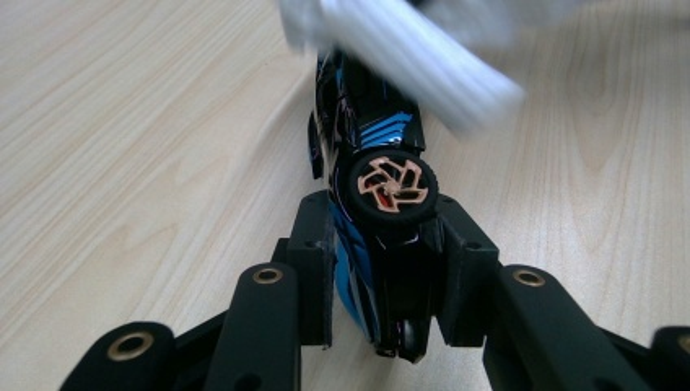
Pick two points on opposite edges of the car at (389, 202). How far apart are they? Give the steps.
Physical size ≈ 2.6 cm
Opposite edges: (333, 214), (438, 193)
Size in pixels = √((438 − 333)² + (214 − 193)²) = 107 px
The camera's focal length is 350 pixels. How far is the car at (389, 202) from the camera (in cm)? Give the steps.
Distance = focal length × physical size / size in pixels = 350 × 2.6 / 107 = 8.5 cm
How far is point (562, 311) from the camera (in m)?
0.060
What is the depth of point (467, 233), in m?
0.077
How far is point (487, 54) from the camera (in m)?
0.210
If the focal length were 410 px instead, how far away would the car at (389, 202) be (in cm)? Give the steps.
Distance = focal length × physical size / size in pixels = 410 × 2.6 / 107 = 10.0 cm
